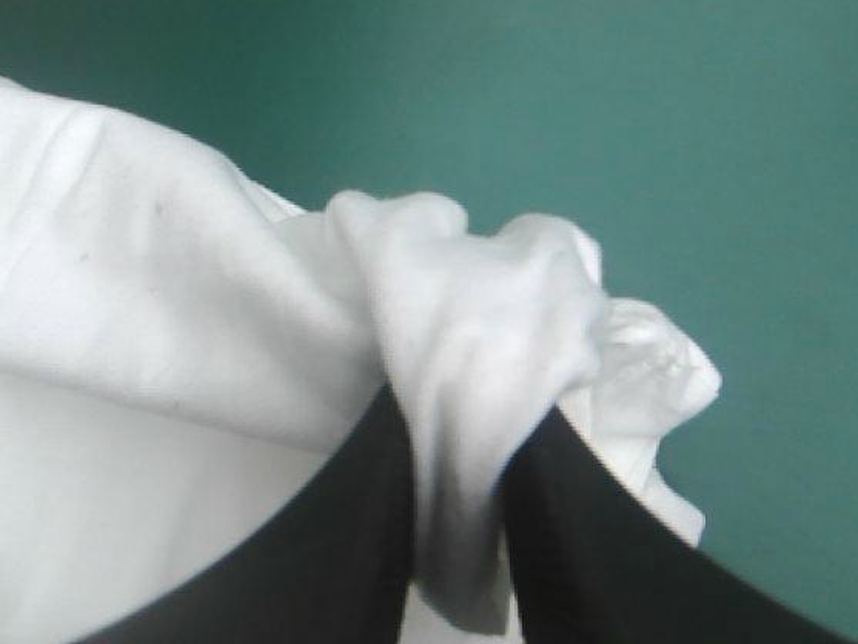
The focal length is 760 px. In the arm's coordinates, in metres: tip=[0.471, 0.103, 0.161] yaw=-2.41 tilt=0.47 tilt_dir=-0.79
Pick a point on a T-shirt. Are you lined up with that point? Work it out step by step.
T-shirt: at (472, 338)
Where the gripper would land: (463, 438)
Error right in the image ≈ 0.001 m
Error up in the image ≈ 0.016 m
Image right, in the arm's axes = (cos(yaw), sin(yaw)) = (cos(-2.41), sin(-2.41)) = (-0.744, -0.668)
Image up, in the arm's axes = (-sin(yaw), cos(yaw)) = (0.668, -0.744)
Move = error right * image right + error up * image up = 0.001 * (-0.744, -0.668) + 0.016 * (0.668, -0.744) = (0.010, -0.013) m
Target = tip + move = (0.471, 0.103) + (0.010, -0.013) = (0.481, 0.090) m
Distance to move = sqrt(0.010^2 + (-0.013)^2) = 0.016 m
Lined up (within 0.02 m)? 0.016 < 0.02, so yes
